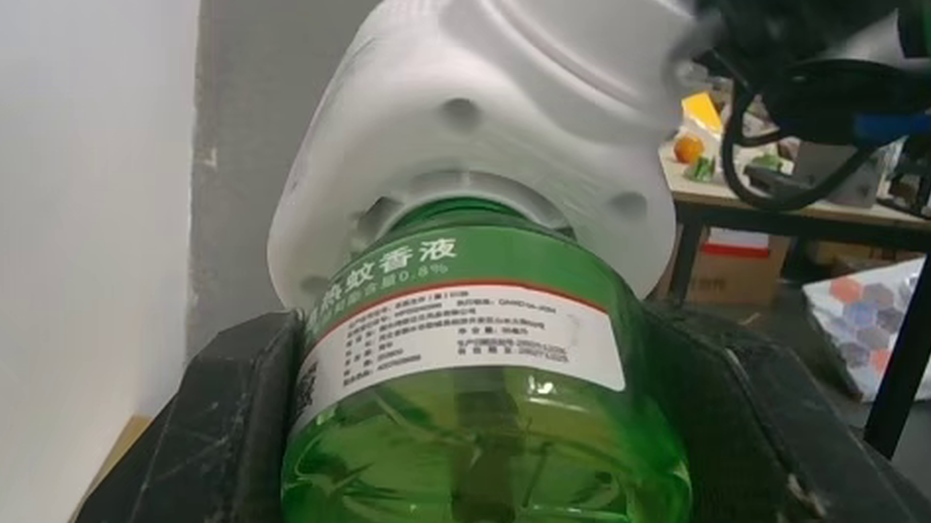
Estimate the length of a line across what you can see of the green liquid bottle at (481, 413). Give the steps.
True span ≈ 3.8 cm
Endpoints: (297, 384), (683, 446)
Apparent span = √((683 − 297)² + (446 − 384)²) = 391 px
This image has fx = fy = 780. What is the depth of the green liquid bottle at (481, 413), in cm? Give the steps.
Depth = focal length × true span ÷ apparent span = 780 × 3.8 ÷ 391 = 7.6 cm
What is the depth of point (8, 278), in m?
0.327
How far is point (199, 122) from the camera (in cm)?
60.0
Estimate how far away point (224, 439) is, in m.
0.066
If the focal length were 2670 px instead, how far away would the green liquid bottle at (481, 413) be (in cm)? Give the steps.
Depth = focal length × true span ÷ apparent span = 2670 × 3.8 ÷ 391 = 25.9 cm
